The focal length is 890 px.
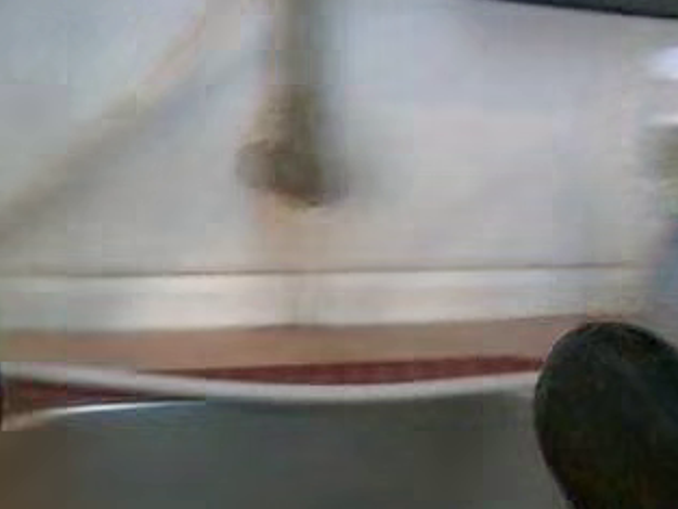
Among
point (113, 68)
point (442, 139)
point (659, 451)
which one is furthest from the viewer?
point (442, 139)

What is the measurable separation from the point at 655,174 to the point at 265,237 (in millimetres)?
233

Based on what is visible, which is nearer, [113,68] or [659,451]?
[659,451]

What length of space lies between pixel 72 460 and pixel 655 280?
362 mm

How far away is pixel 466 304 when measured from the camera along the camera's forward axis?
2.037ft

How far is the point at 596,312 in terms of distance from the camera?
65.3cm

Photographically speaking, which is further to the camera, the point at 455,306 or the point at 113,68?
the point at 455,306

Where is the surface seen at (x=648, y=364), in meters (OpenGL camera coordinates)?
(0.031, -0.011, -0.092)

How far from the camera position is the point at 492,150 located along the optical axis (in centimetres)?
59.5

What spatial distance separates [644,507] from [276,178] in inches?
17.25

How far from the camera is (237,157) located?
53.9cm

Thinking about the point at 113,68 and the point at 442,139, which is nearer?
the point at 113,68

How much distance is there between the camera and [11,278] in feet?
1.68

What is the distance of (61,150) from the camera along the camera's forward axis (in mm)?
503

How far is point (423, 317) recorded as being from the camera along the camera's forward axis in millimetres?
611

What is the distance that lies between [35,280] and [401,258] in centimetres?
23.9

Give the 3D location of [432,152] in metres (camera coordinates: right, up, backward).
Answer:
(0.057, 0.065, -0.581)

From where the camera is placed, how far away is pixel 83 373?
468 mm

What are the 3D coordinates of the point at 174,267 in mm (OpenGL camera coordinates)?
(-105, -8, -545)

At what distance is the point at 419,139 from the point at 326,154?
6.2cm

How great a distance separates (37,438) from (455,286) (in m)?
0.30

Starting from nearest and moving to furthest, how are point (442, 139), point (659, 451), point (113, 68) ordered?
point (659, 451)
point (113, 68)
point (442, 139)

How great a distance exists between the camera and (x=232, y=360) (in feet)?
1.70
